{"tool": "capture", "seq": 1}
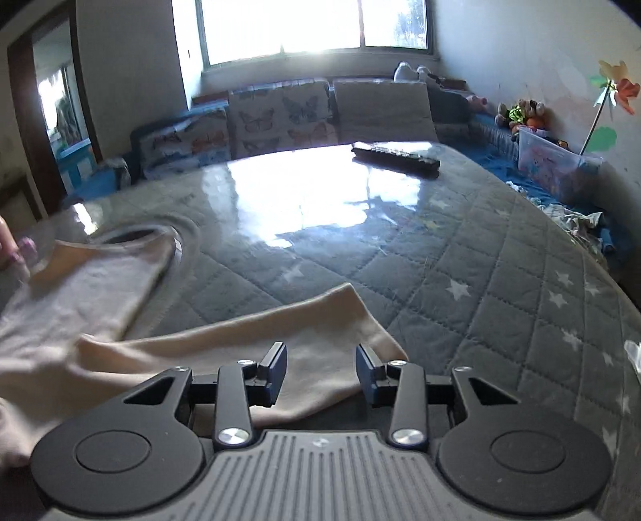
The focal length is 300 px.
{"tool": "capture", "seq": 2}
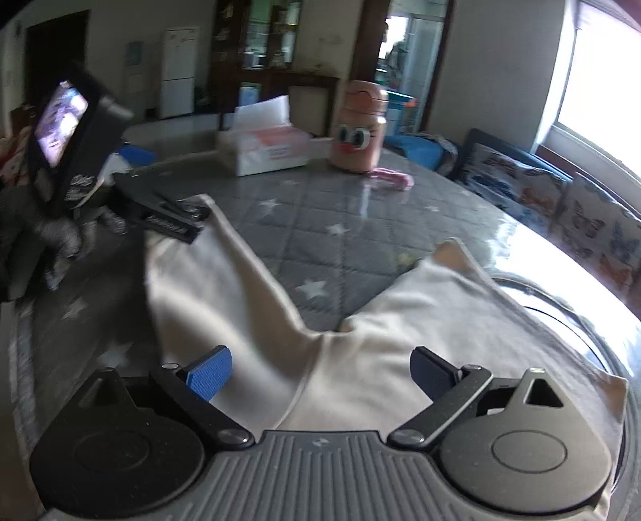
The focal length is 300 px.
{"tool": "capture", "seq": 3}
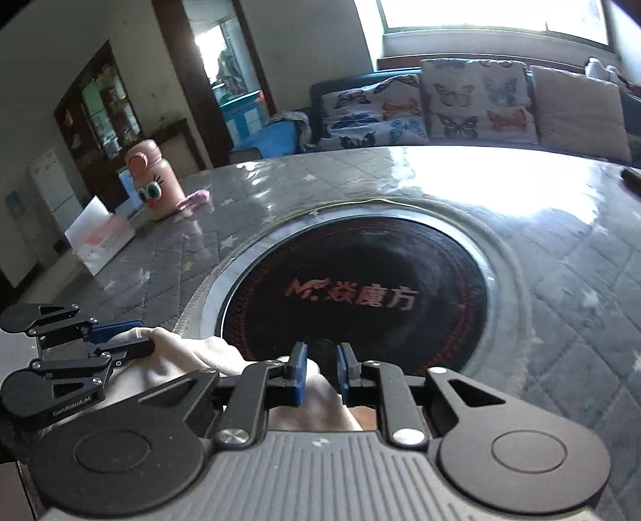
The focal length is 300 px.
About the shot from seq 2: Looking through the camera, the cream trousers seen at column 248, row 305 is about 0.7 ft away.
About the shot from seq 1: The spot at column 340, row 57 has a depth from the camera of 6.7 ft.
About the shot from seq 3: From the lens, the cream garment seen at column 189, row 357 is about 0.6 ft away.
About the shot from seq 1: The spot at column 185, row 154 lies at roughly 5.1 ft from the camera.
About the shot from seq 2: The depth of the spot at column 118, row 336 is 0.6 ft.
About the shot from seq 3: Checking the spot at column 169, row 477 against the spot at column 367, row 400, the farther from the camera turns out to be the spot at column 367, row 400.
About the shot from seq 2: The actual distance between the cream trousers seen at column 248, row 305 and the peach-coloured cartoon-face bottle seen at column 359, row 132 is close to 1.1 ft.
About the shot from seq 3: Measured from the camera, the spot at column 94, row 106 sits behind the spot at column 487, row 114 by 5.3 ft.
